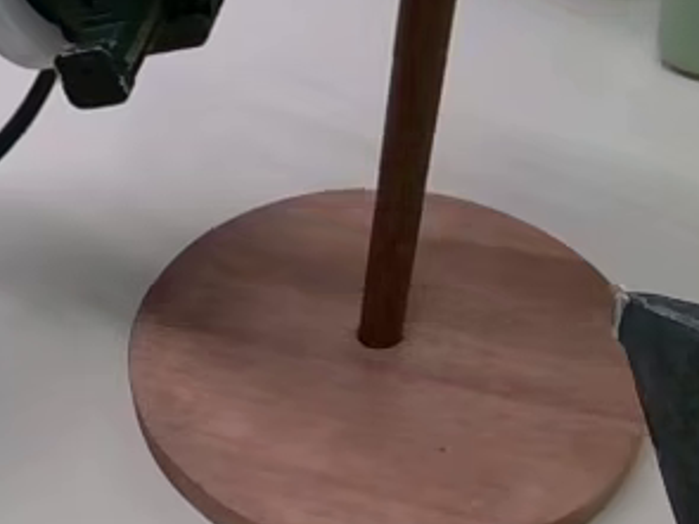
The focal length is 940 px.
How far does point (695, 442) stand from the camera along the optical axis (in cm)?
9.2

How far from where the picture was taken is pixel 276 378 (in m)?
0.25

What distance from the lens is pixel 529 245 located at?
296mm

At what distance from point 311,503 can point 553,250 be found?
0.386 feet

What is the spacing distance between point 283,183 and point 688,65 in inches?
7.05

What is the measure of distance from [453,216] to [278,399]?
0.305 feet

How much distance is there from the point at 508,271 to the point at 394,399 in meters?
0.06

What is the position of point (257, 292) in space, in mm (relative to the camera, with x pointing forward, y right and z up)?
(277, -28, -9)

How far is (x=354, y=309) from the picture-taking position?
0.27 metres

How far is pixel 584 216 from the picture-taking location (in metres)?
0.33

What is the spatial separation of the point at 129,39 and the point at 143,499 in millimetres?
120

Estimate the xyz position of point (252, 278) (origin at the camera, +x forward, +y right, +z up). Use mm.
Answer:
(281, -30, -5)

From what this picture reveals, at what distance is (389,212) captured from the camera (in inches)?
9.16

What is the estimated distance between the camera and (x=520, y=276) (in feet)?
0.93

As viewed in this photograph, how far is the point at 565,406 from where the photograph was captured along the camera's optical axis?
0.25 m

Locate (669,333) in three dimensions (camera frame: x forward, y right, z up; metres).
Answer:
(0.096, 0.031, -0.007)

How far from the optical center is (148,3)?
19.0 cm
